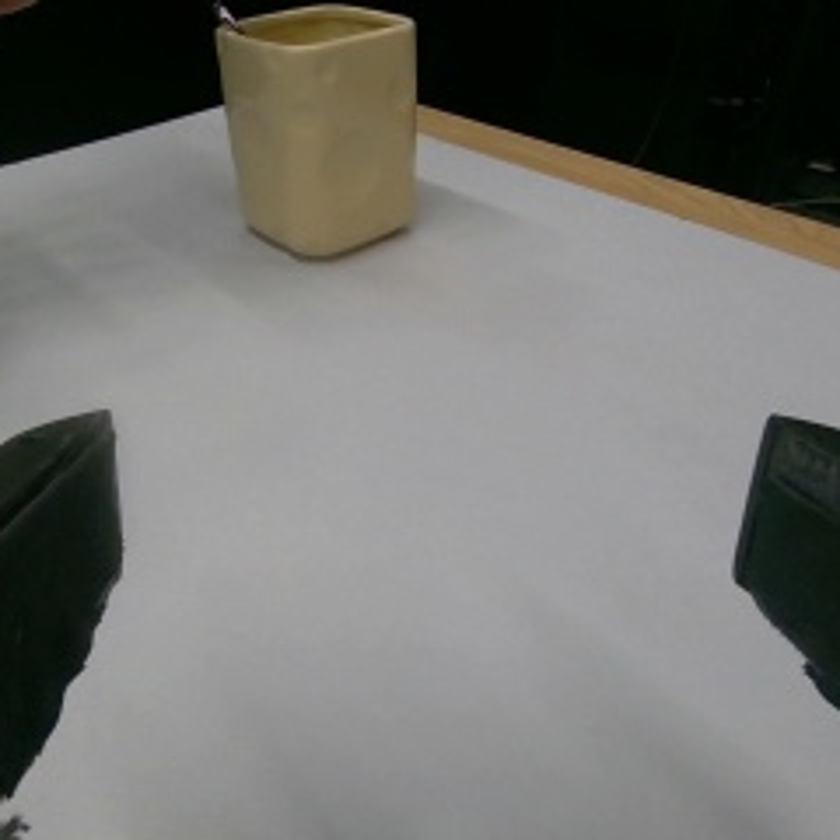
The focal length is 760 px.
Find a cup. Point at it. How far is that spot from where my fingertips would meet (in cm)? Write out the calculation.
Where the fingertips would meet: pixel (412, 463), depth ≈ 11.2 cm
Cup: pixel (313, 61), depth ≈ 34.6 cm
Forward = object depth − fingertip depth = 34.6 − 11.2 = 23.4 cm
Right of the fingertips ≈ -2.7 cm
Down from the fingertips ≈ -17.0 cm
Distance = √(forward² + right² + down²) = √(23.4² + (-2.7)² + (-17.0)²) = 29.0 cm
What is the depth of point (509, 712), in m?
0.205
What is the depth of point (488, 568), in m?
0.244
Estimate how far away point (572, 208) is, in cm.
45.5
